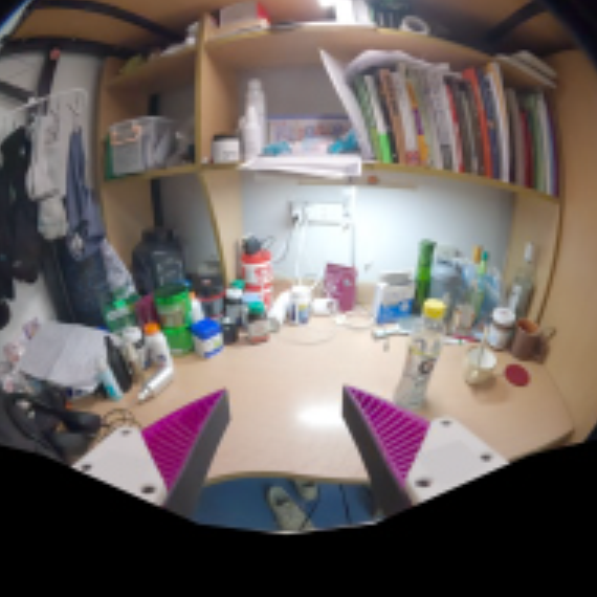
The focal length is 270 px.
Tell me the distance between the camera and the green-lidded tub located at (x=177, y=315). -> 63.6 cm
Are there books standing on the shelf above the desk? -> Yes, a row of books stands on the shelf.
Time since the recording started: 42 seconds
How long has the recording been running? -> 42 seconds
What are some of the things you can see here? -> Books, bottles, jars, a mug, clothes, shoes and a desk.
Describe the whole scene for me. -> A light wooden desk with shelves above it is crowded with personal items along its back and sides. The middle of the desk is mostly clear, and two gripper fingers with purple ridges reach in from the front. Clothes hang on the left, and a pair of shoes sits on the blue floor below.
